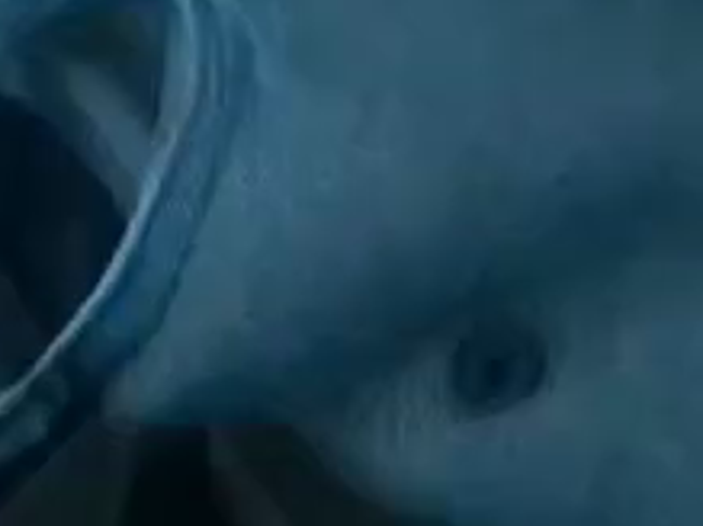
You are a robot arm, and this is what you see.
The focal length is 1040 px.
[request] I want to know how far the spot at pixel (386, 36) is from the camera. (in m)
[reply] 0.128
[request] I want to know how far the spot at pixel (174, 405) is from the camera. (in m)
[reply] 0.105
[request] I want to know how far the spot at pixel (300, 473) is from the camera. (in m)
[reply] 0.092
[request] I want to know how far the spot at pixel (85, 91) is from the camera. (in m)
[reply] 0.123
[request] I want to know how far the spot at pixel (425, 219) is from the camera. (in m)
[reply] 0.117
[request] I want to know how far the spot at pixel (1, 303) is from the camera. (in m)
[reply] 0.109
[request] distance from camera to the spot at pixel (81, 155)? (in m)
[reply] 0.119
